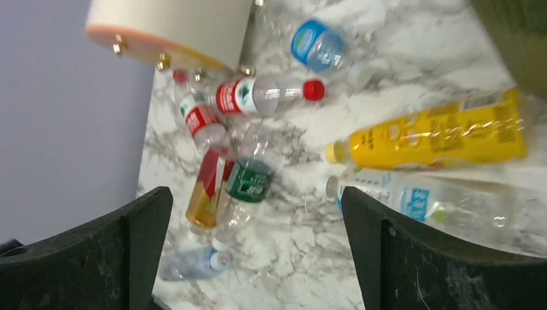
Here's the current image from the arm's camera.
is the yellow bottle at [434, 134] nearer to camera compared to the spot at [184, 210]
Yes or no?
Yes.
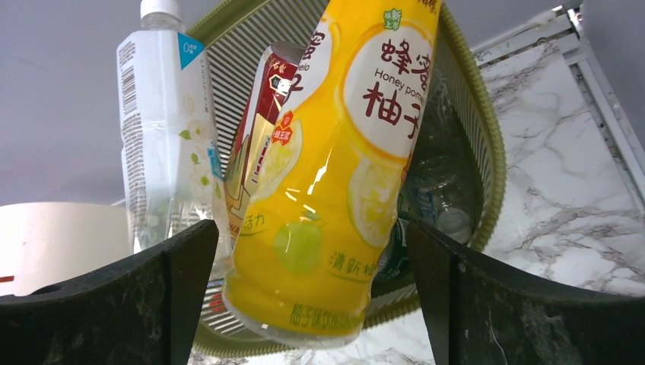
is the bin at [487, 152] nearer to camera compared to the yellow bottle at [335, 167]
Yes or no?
No.
